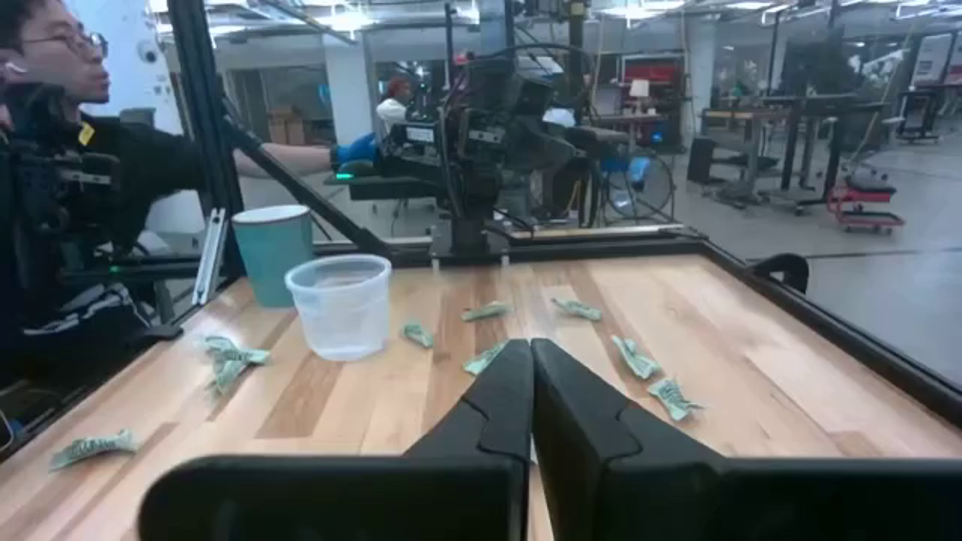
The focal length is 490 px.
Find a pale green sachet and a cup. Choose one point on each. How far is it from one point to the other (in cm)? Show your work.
Pale green sachet: pixel (84, 448), depth ~ 36.6 cm
Cup: pixel (272, 227), depth ~ 59.5 cm
Difference across the image ~ 19.4 cm
Depth difference = 59.5 - 36.6 = 22.9 cm
Total distance = sqrt(difference across the image**2 + depth difference**2) = sqrt(19.4**2 + 22.9**2) = 30.0 cm
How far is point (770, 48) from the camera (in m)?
3.76
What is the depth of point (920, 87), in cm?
359.7
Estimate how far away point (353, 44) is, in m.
4.03
